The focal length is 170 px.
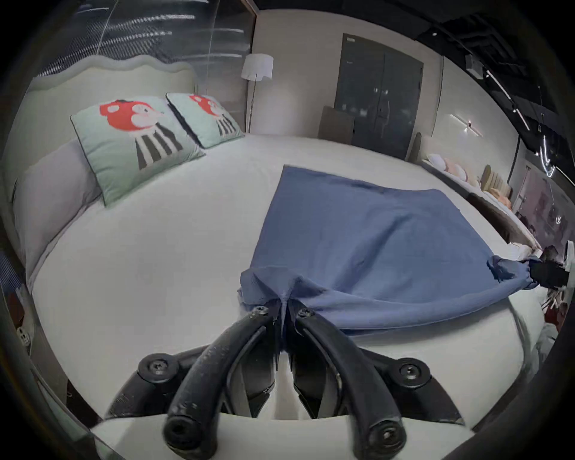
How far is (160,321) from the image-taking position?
125 millimetres

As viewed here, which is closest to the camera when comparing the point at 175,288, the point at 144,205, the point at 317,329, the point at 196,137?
the point at 317,329

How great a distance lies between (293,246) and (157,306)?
0.181 m

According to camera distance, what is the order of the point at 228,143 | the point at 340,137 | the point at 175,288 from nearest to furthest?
1. the point at 175,288
2. the point at 228,143
3. the point at 340,137

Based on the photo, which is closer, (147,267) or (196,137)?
(147,267)

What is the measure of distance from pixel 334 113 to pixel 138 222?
2.018 metres

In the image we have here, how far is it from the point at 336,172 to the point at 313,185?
0.634 feet

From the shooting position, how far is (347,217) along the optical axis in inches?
10.77

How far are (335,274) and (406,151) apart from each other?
3.351 m

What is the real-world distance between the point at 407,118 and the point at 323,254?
3283 millimetres

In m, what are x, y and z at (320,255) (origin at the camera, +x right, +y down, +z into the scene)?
(0.040, 0.031, 0.207)

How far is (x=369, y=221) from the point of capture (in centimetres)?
26.4

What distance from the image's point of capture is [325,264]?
195 mm

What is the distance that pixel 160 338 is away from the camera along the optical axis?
4.35 inches

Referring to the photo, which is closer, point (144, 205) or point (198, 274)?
point (198, 274)

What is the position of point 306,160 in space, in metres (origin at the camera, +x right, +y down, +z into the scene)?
(0.067, -0.253, 0.587)

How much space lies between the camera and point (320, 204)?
30.1cm

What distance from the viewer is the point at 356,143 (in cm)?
244.6

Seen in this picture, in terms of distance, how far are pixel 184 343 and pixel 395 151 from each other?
11.137 ft

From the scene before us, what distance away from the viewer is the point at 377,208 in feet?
0.993

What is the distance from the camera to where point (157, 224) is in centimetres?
23.5

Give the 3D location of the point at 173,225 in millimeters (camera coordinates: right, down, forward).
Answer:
(-188, -7, 239)

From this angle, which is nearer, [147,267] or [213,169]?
[147,267]
